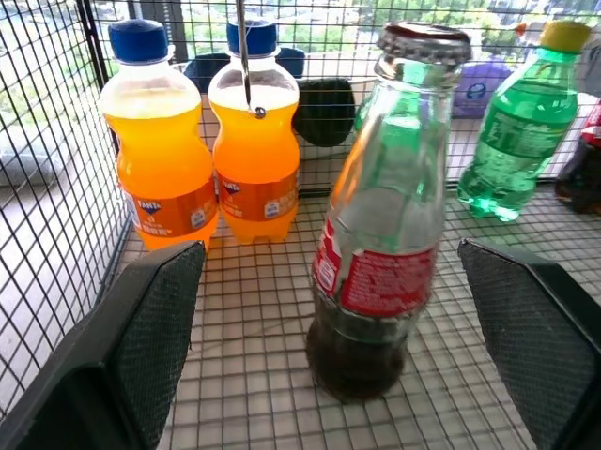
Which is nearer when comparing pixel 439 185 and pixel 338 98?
pixel 439 185

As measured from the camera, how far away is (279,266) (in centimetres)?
30.2

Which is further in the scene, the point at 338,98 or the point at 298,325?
the point at 338,98

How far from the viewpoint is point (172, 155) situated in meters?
0.24

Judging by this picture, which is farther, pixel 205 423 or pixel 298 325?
pixel 298 325

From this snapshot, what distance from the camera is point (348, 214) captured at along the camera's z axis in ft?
0.51

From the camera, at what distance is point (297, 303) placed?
27.0 centimetres

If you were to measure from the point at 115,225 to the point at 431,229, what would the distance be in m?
0.26

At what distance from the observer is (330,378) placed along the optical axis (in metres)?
0.21

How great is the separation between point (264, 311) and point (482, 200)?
245 millimetres

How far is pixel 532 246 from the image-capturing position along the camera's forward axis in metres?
0.34

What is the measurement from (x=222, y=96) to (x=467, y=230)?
10.27 inches

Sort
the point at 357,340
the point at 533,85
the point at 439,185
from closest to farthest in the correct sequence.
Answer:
the point at 439,185 < the point at 357,340 < the point at 533,85

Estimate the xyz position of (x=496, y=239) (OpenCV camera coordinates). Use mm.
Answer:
(187, 12, 352)

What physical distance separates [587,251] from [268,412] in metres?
0.32

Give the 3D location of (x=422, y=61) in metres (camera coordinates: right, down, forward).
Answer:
(0.040, -0.054, 0.121)

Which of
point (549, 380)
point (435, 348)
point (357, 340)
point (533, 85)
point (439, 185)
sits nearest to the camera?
point (549, 380)

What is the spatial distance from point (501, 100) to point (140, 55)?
0.29 metres

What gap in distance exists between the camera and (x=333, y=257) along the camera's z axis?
167 mm

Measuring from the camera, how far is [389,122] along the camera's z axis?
136 mm

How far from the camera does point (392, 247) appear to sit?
0.15 metres

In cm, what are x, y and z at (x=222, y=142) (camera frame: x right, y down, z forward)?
(-5.6, -6.0, 26.8)

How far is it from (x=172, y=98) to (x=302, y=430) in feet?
0.68
